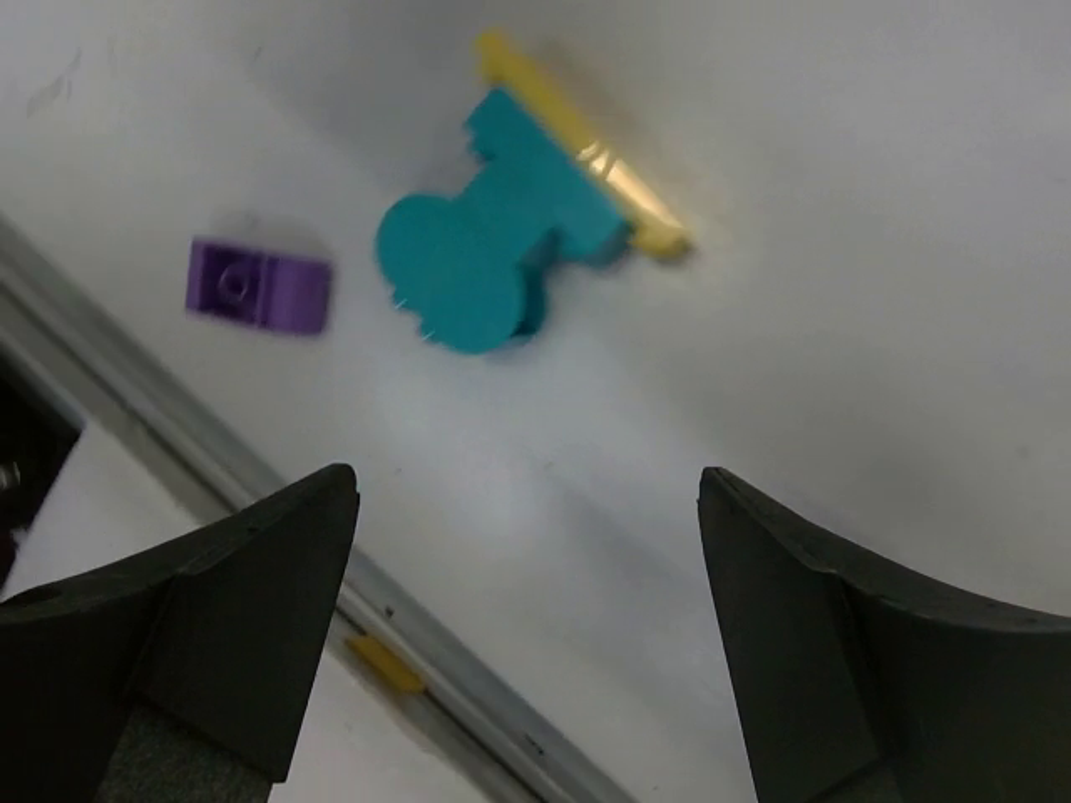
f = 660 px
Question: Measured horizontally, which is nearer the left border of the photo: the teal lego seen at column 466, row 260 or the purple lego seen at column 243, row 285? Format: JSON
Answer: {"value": "the purple lego"}

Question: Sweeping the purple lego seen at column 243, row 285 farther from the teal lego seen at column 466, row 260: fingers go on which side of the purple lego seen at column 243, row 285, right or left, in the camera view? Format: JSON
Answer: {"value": "right"}

